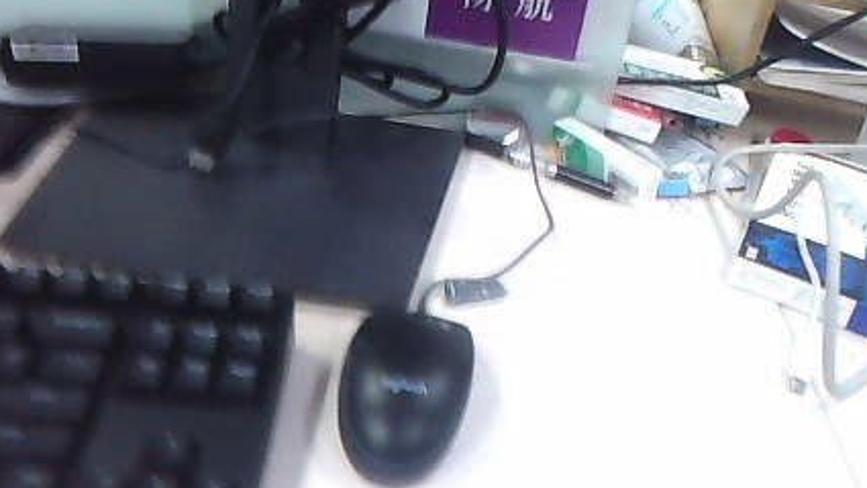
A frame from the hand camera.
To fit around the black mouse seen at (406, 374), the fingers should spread 6cm.
